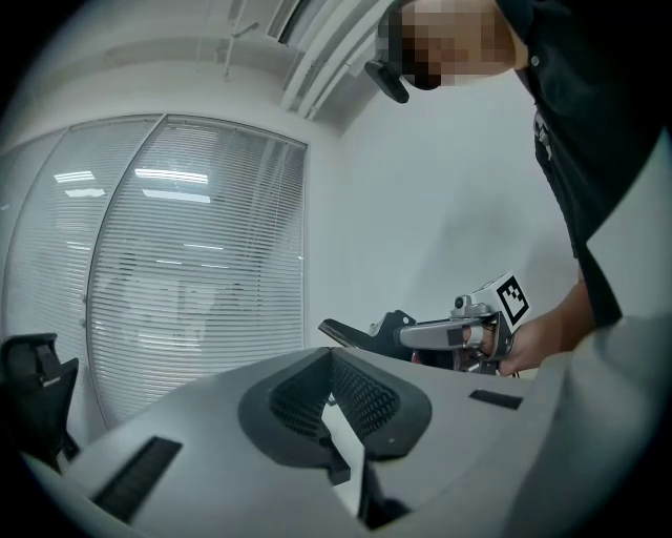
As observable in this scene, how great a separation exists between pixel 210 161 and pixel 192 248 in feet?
1.79

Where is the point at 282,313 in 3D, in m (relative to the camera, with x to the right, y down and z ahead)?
(-0.277, 0.233, 0.773)

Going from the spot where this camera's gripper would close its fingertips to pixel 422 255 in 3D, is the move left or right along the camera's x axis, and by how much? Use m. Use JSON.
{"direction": "right", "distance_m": 0.345}

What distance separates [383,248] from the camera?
30.68 inches

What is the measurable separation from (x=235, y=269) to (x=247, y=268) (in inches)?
2.21

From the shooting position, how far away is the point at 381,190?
81.5 centimetres

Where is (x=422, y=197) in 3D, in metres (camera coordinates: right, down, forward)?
(0.375, -0.313, 0.611)

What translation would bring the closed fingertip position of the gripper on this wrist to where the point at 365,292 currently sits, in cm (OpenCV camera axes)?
(15.2, 8.1, 75.2)

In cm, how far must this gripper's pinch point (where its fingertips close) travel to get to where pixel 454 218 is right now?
63.4

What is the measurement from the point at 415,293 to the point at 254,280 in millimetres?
743

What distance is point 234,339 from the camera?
624mm

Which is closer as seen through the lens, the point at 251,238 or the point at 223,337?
the point at 223,337

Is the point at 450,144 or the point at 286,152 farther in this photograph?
the point at 286,152

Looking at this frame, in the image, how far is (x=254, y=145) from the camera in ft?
2.76

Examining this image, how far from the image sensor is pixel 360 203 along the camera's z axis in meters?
0.96

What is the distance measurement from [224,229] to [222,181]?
0.30 metres

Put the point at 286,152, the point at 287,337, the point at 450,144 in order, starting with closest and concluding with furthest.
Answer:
the point at 450,144, the point at 287,337, the point at 286,152

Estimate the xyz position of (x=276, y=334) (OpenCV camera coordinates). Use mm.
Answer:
(-303, 333, 734)

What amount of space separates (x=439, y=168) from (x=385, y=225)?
0.37m

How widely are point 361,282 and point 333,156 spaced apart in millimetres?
1083

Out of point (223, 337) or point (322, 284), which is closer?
point (223, 337)

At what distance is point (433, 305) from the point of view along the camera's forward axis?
551 millimetres

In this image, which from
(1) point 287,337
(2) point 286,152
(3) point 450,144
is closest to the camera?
(3) point 450,144

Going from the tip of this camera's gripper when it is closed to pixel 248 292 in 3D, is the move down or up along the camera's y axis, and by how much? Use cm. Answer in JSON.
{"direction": "down", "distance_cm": 6.4}

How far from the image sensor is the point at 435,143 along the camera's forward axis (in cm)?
54.7

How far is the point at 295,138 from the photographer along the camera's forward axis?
3.279 ft

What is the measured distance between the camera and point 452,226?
1.672ft
